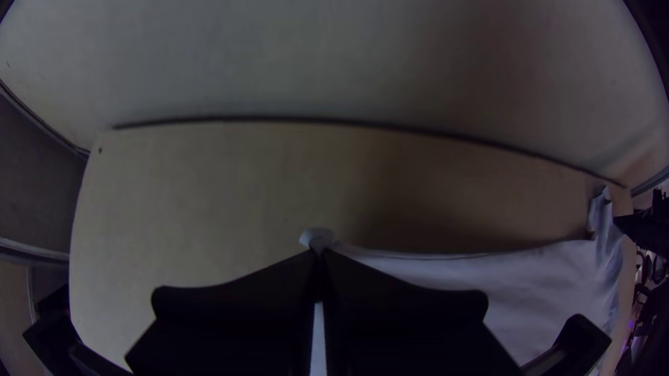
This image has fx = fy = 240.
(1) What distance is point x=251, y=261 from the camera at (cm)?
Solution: Approximately 16.8 cm
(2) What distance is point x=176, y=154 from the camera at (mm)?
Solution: Approximately 193 mm
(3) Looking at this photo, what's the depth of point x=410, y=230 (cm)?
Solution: Approximately 17.9 cm
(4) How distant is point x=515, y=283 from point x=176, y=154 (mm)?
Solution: Approximately 332 mm
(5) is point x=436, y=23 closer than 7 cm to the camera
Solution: Nope
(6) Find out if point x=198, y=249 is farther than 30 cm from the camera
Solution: Nope
